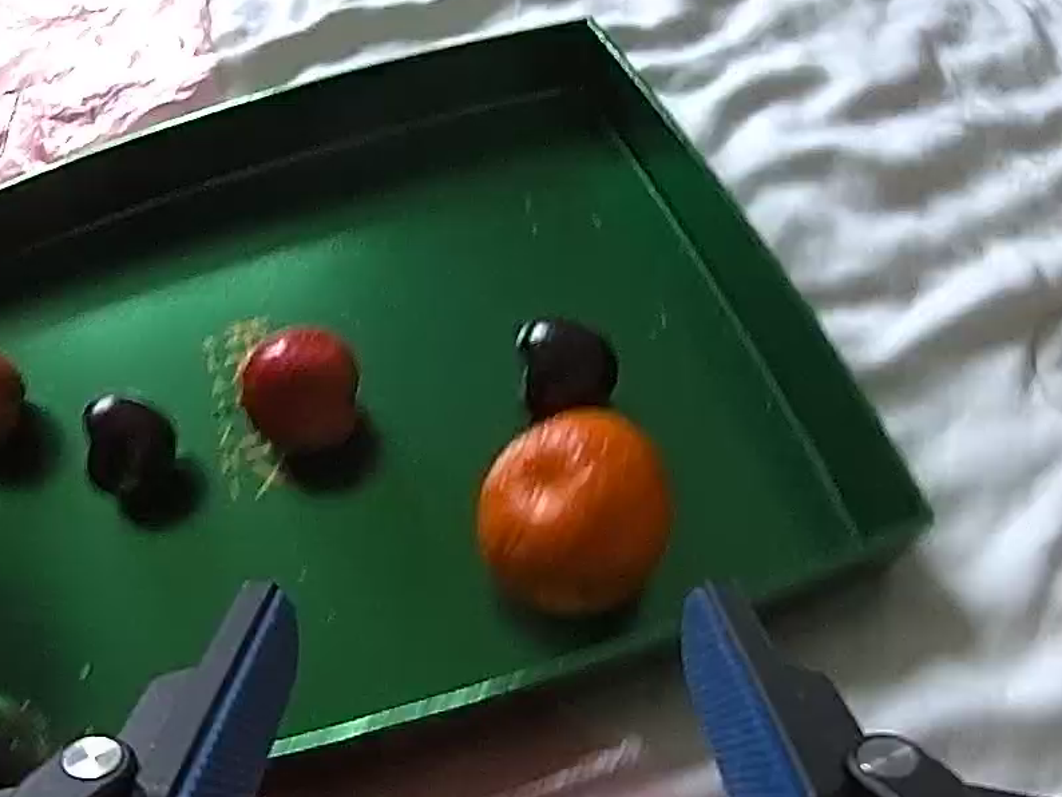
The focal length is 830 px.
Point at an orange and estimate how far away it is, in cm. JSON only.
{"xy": [575, 514], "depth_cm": 17.5}
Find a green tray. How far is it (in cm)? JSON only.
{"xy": [419, 206], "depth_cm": 28.3}
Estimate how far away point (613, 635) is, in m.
0.20
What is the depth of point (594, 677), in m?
0.17
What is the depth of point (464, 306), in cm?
25.7
